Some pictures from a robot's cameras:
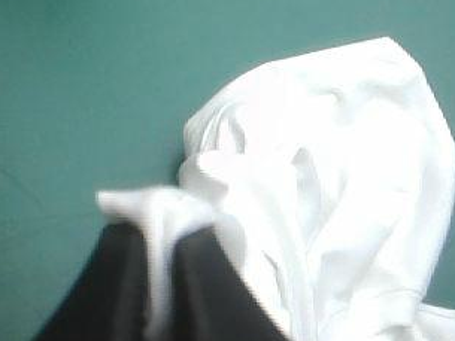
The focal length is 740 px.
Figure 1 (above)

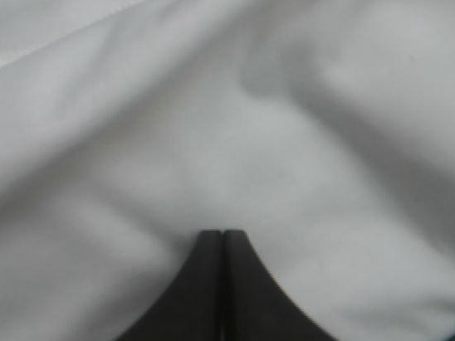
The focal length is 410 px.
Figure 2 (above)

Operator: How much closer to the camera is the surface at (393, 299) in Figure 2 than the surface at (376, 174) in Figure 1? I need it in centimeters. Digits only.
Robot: 31.9
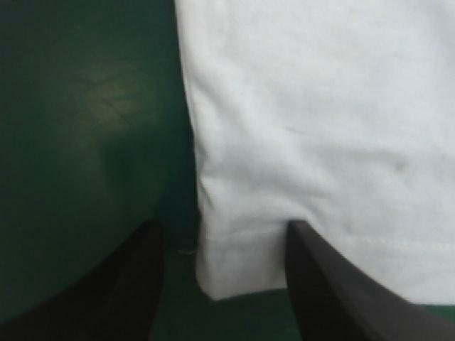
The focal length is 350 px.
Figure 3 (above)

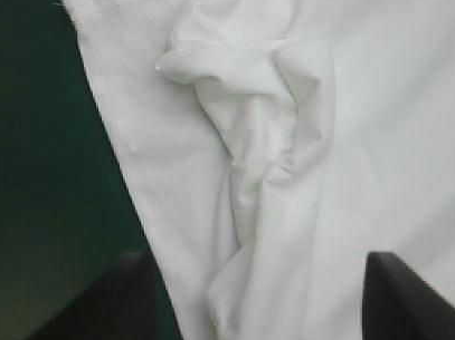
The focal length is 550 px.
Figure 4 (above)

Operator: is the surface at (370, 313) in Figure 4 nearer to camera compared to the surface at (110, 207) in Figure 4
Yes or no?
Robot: yes
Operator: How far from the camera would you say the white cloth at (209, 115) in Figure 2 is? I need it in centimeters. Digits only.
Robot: 13.1
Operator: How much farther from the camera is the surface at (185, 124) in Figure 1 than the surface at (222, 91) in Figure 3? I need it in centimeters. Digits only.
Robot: 36.6
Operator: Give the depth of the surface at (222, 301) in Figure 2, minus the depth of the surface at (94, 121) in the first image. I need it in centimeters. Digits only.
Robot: -35.6
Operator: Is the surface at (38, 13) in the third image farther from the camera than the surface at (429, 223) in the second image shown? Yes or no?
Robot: no
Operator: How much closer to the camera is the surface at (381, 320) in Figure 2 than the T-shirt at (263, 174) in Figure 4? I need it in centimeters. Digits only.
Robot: 16.8
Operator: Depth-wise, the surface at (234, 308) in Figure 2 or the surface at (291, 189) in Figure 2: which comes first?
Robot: surface at (234, 308) in Figure 2
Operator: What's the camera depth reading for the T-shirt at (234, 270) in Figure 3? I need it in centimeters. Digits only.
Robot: 12.4
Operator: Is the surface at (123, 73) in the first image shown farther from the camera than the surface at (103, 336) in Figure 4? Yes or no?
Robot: yes
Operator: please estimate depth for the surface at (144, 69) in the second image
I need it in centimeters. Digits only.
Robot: 12.0
